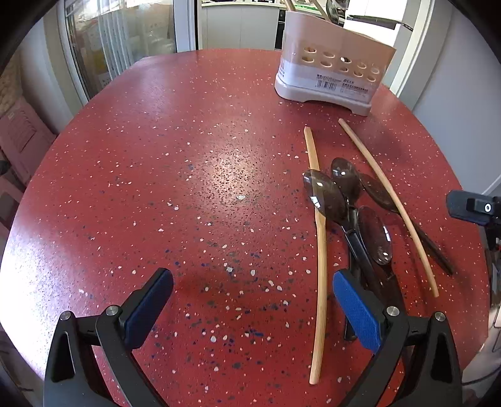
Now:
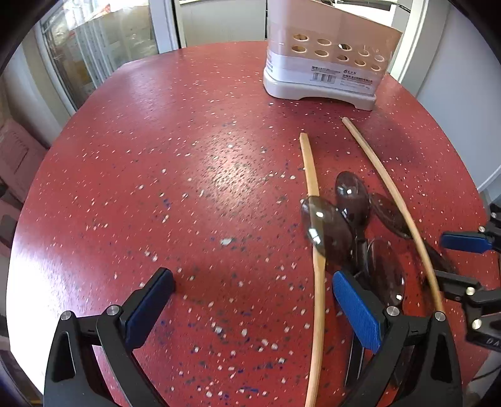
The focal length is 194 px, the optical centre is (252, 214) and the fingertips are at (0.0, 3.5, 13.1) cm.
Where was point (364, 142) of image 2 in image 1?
[357, 139]
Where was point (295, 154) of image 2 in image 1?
[299, 141]
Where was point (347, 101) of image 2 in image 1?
[345, 107]
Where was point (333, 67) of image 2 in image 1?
[334, 76]
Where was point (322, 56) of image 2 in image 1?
[326, 66]
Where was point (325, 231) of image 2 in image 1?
[324, 198]
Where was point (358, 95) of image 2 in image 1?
[355, 102]
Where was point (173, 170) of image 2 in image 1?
[183, 160]
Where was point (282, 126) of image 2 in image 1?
[289, 120]
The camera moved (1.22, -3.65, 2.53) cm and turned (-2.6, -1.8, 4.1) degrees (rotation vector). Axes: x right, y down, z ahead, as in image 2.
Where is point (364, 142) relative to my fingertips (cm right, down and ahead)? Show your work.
In image 1: (357, 139)
Lens distortion: too large to triangulate
Depth ≈ 16.1 cm
Right of the camera ≈ 11.2 cm
Down from the camera ≈ -7.2 cm
From the fingertips = (right, down, depth) - fingertips = (11.2, -7.2, 16.1) - (0.0, 3.5, 13.1) = (11.2, -10.7, 3.0) cm
If I closed now, would that point be between the fingertips? no
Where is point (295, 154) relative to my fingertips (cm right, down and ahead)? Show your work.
In image 1: (299, 141)
Lens distortion: too large to triangulate
Depth ≈ 15.7 cm
Right of the camera ≈ 3.6 cm
Down from the camera ≈ -5.1 cm
From the fingertips = (right, down, depth) - fingertips = (3.6, -5.1, 15.7) - (0.0, 3.5, 13.1) = (3.6, -8.6, 2.6) cm
If I closed now, would that point be between the fingertips? no
